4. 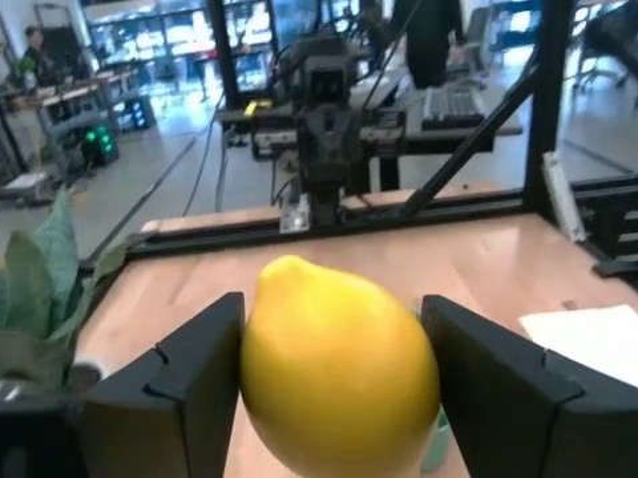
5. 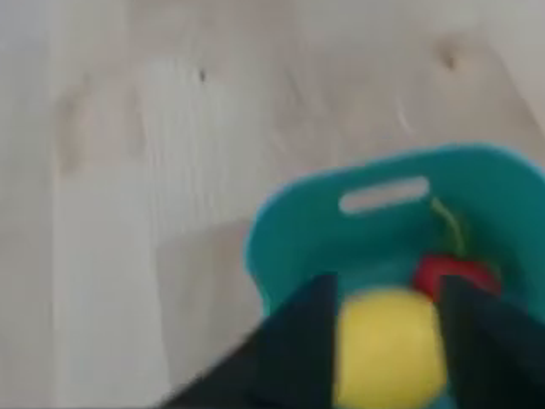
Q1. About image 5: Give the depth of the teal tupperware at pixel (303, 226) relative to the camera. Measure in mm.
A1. 200 millimetres.

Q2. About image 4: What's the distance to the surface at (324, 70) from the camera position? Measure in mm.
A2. 491 millimetres.

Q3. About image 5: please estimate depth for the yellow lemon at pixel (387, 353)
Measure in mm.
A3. 163 millimetres.

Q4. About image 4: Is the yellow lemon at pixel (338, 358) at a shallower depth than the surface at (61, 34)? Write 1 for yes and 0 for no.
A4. 1

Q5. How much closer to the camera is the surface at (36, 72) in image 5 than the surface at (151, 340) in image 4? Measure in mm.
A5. 224 millimetres.

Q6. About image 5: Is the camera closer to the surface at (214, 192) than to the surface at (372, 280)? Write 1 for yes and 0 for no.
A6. 0

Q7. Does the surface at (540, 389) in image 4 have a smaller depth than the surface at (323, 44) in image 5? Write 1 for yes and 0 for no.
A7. 1

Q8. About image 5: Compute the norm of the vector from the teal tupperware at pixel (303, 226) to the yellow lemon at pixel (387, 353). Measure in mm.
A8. 58 millimetres.

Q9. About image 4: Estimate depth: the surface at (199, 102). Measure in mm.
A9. 5077 millimetres.

